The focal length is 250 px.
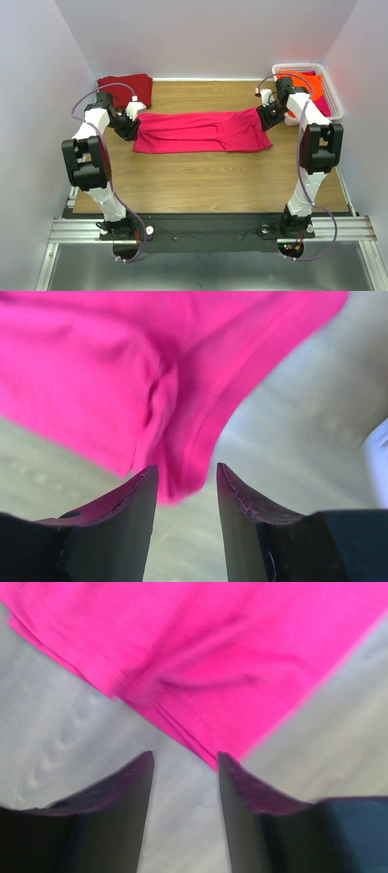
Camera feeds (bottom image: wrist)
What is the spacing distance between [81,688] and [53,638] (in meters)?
0.04

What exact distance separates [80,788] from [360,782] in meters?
0.26

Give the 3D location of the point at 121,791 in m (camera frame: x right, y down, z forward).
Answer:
(-0.025, 0.022, 0.087)

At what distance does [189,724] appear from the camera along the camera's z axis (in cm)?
20.8

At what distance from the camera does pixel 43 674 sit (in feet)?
0.62

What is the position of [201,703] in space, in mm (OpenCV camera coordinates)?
(6, -20, 202)

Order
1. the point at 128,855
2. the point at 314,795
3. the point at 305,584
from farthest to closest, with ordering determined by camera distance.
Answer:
the point at 314,795
the point at 305,584
the point at 128,855

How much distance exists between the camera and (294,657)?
195 millimetres

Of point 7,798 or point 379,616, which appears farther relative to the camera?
point 7,798

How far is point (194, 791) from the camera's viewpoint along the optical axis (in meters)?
0.23

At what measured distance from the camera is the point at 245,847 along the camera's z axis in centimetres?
7.1

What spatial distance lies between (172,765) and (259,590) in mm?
153

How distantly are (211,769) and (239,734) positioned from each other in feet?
0.13

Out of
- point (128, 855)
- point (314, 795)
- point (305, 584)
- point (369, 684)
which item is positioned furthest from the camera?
point (314, 795)

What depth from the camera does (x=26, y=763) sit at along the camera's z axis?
0.694 feet

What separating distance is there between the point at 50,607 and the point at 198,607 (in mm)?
104

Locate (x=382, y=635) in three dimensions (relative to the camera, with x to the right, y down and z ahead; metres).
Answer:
(0.150, -0.073, 0.196)

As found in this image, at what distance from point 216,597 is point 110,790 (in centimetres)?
15.3

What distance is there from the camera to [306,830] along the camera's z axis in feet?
0.13

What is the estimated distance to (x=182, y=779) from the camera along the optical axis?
0.22 metres

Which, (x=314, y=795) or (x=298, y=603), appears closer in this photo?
(x=298, y=603)

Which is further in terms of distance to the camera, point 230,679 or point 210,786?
point 210,786

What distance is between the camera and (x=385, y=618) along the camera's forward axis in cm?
19.2
